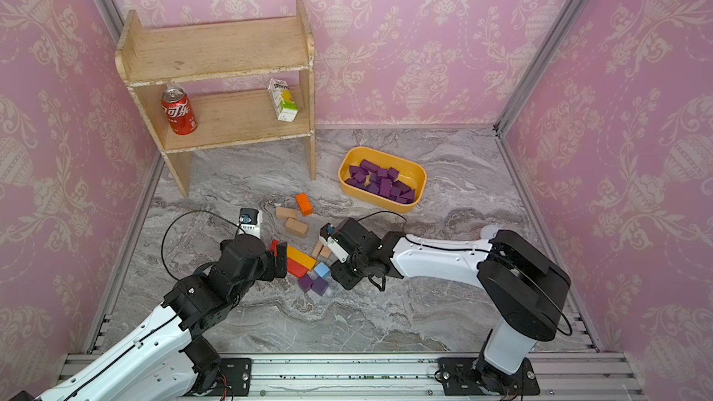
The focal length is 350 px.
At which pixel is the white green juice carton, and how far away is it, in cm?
(285, 108), 90.6 cm
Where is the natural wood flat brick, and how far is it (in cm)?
(296, 226), 96.0 cm
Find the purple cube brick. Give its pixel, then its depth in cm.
(319, 285), 86.2 cm
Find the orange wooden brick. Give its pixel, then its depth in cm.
(305, 207), 100.1 cm
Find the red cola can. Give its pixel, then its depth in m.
(176, 106), 0.839 m
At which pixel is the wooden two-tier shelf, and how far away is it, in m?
(208, 86), 1.133 m
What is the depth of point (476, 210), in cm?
102.0
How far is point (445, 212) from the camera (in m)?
1.023
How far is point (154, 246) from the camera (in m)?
0.953
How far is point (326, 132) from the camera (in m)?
1.228
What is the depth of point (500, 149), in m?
1.189
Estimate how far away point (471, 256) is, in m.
0.514
